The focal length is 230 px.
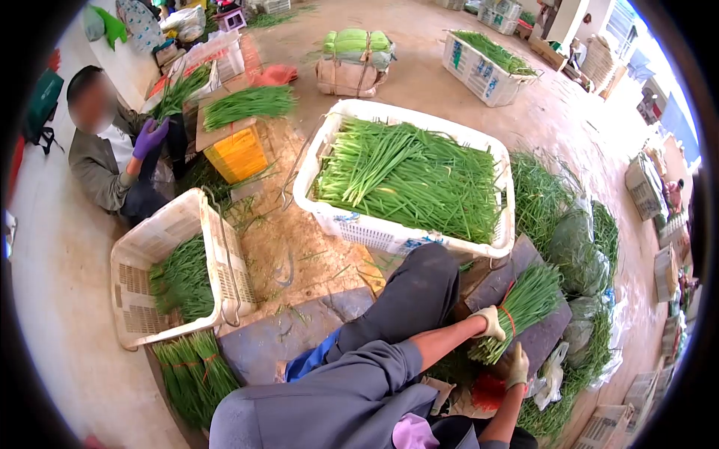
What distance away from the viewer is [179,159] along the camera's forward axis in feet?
3.202

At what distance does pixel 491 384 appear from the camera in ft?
2.223

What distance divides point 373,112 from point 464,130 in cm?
36.2

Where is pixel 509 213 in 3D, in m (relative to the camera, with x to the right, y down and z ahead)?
(0.482, -0.041, 0.612)

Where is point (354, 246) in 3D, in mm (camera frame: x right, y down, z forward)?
(-12, 84, 943)

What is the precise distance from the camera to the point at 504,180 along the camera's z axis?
0.692m

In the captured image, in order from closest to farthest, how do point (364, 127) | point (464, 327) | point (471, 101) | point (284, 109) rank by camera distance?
point (464, 327)
point (364, 127)
point (284, 109)
point (471, 101)

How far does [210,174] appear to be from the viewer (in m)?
1.017

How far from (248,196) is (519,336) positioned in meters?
1.288

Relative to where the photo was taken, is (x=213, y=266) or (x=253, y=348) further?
(x=253, y=348)

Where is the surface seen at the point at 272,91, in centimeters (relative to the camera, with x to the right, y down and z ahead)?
(-39.2, -62.6, 88.4)

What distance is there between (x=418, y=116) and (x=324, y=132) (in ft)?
1.192

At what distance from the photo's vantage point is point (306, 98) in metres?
1.334

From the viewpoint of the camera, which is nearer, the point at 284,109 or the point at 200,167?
the point at 284,109

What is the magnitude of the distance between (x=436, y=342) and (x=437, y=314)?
6.0 cm

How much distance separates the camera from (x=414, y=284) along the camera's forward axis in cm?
42.9

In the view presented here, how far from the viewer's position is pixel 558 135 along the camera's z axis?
4.088ft

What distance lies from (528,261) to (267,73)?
168.6cm

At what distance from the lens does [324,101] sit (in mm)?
1246

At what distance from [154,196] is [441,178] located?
3.737 feet

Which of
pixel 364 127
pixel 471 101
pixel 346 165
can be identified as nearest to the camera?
pixel 346 165

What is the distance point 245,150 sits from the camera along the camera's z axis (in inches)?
35.90

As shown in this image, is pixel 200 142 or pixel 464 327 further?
pixel 200 142
